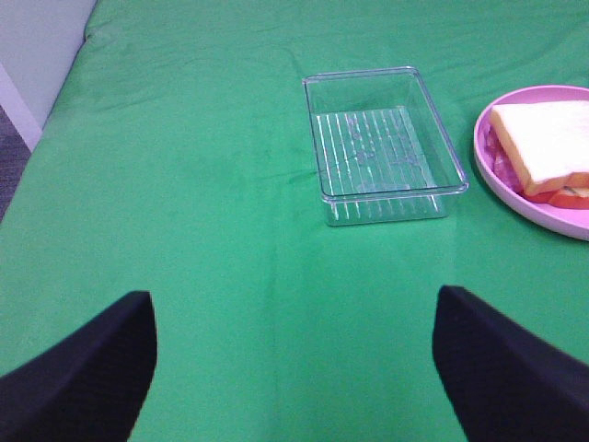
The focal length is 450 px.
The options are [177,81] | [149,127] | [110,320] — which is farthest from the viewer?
[177,81]

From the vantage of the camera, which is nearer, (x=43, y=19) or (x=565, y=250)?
(x=565, y=250)

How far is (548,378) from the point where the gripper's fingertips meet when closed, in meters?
0.062

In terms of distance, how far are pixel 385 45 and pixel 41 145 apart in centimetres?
46.7

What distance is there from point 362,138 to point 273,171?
0.113 metres

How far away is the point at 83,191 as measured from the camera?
486mm

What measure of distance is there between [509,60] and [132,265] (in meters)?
0.542

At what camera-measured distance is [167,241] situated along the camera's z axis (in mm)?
440

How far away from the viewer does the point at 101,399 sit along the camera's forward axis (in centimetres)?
9.0

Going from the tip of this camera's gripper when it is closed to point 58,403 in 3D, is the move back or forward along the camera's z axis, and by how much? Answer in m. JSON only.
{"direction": "back", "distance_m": 0.047}

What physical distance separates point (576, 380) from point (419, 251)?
1.170 feet

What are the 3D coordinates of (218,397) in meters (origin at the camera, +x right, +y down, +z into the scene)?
(-0.056, 0.148, 0.345)

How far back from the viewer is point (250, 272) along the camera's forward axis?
414 millimetres

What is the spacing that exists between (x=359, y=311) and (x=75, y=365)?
0.327m

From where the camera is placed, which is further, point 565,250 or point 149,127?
point 149,127

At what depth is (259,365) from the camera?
36.0cm

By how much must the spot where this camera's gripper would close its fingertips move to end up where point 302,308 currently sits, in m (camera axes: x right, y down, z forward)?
(0.008, 0.060, 0.270)

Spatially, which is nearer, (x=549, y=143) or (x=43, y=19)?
(x=549, y=143)

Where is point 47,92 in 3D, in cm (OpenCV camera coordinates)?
(-30.6, -13.5, 57.3)

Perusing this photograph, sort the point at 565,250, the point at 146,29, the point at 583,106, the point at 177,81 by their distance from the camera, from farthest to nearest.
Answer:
the point at 146,29 → the point at 177,81 → the point at 583,106 → the point at 565,250

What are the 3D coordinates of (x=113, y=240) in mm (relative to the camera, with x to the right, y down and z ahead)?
(-173, 39, 443)

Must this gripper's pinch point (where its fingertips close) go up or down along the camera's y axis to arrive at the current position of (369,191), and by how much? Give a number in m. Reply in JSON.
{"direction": "up", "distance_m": 0.042}

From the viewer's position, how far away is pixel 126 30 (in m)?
0.698

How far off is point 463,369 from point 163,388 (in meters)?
0.301

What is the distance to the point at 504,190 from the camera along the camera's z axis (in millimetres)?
436

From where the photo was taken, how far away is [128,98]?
0.587 metres

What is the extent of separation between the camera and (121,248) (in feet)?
1.432
